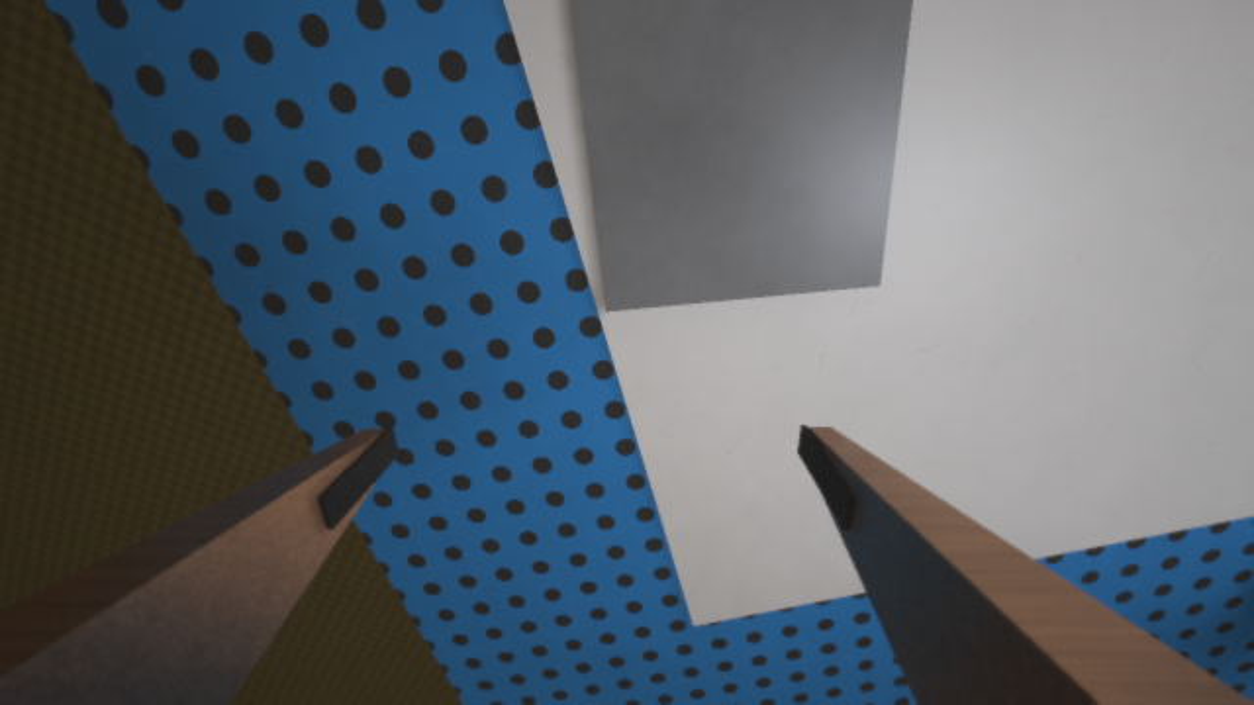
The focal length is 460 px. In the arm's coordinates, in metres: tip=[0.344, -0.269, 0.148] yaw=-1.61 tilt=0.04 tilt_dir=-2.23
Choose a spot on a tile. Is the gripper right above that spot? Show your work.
Tile: at (739, 143)
Going straight down, the gripper lands at: (607, 316)
Error right in the image: about 0.050 m
Error up in the image: about 0.063 m
Image right, in the arm's axes = (cos(yaw), sin(yaw)) = (cos(-1.61), sin(-1.61)) = (-0.039, -0.999)
Image up, in the arm's axes = (-sin(yaw), cos(yaw)) = (0.999, -0.039)
Move = error right * image right + error up * image up = 0.050 * (-0.039, -0.999) + 0.063 * (0.999, -0.039) = (0.061, -0.052) m
Target = tip + move = (0.344, -0.269) + (0.061, -0.052) = (0.405, -0.321) m
Distance to move = sqrt(0.061^2 + (-0.052)^2) = 0.080 m
Lined up (within 0.02 m)? 0.080 >= 0.02, so no
